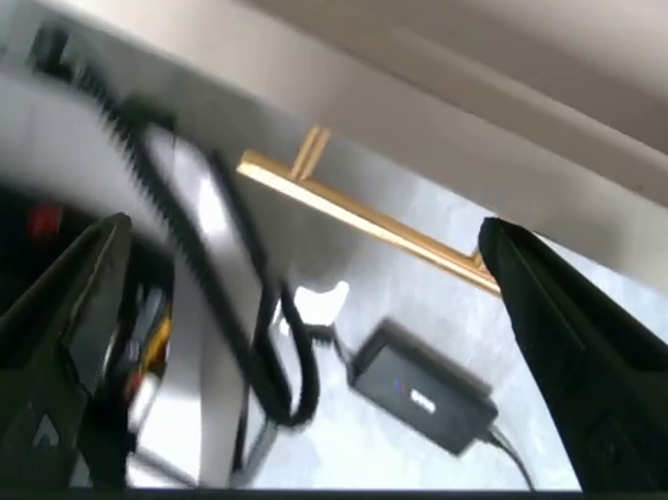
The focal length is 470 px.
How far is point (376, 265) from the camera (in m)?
0.67
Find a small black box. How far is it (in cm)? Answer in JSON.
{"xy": [406, 377], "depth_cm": 69.5}
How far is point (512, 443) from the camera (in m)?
0.75
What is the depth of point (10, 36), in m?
0.58
